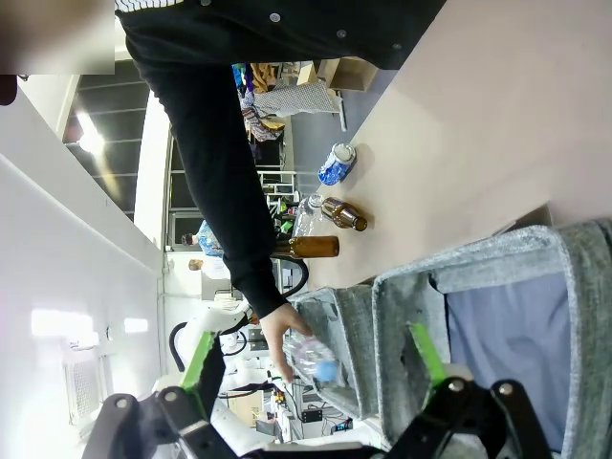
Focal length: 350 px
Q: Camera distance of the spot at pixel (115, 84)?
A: ~17.3 ft
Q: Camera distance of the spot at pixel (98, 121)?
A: ~17.1 ft
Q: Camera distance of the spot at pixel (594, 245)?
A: ~0.5 ft
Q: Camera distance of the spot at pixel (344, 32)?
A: ~1.4 ft
